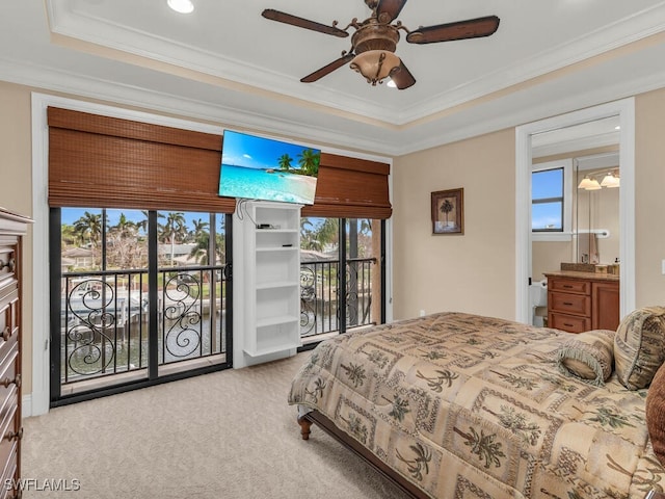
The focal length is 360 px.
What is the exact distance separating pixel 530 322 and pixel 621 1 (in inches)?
109

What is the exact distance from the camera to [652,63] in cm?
265

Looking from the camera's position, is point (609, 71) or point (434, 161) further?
point (434, 161)

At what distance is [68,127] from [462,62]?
10.7 ft

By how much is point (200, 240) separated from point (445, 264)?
9.43 ft

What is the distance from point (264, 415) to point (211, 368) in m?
1.11

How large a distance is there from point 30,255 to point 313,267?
2732 millimetres

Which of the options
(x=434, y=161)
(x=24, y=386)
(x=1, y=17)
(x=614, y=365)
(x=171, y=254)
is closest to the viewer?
(x=614, y=365)

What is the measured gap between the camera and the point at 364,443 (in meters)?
1.88

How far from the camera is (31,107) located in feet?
8.85

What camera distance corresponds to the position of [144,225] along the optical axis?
10.7 ft

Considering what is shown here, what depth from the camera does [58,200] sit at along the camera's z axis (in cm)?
277

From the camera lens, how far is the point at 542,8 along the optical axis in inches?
93.1

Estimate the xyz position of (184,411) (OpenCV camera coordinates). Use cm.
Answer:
(-116, 126, 279)

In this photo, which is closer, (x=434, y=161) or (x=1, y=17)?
(x=1, y=17)

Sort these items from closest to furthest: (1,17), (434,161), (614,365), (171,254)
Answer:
(614,365)
(1,17)
(171,254)
(434,161)

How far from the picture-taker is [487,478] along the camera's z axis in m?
1.37

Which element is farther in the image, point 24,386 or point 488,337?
point 24,386

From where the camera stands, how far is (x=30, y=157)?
2.69 m

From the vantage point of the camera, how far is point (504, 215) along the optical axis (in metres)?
3.84

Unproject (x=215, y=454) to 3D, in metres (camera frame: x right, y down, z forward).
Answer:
(-0.73, 1.28, 2.24)

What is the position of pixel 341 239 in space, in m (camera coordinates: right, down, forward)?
(0.12, -0.13, 4.68)

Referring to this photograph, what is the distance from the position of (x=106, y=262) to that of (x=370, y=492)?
2.76m
